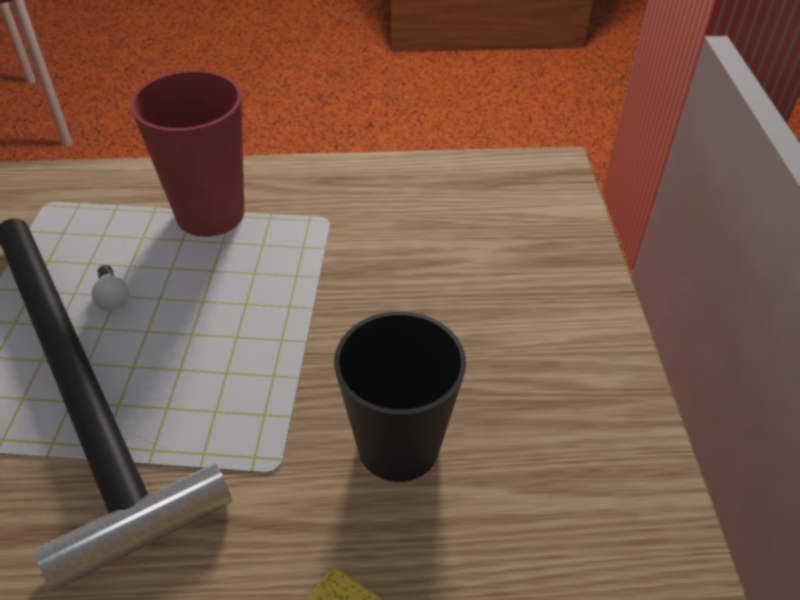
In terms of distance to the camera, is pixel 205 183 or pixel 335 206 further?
pixel 335 206

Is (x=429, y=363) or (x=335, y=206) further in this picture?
(x=335, y=206)

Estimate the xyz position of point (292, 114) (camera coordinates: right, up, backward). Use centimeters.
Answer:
(-31.9, 55.1, -238.7)

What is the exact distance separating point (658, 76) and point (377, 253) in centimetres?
128.6

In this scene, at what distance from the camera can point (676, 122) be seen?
1.64m

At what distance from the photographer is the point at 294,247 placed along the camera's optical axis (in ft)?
2.19

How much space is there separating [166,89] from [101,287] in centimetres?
16.8

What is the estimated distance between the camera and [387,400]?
541mm

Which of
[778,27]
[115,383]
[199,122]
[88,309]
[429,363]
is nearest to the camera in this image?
[429,363]

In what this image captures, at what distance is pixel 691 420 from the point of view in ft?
2.51

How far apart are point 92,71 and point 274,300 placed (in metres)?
2.23

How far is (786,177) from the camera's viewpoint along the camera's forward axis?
1.906ft

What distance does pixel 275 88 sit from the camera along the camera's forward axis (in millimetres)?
2484

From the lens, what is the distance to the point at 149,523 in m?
0.47

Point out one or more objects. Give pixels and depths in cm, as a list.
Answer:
- bulb [109, 290]: 59.7 cm
- hammer [98, 439]: 50.6 cm

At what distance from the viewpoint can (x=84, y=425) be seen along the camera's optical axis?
1.691 ft

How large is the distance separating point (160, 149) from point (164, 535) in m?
0.28

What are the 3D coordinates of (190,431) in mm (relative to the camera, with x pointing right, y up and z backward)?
(-141, -89, -542)
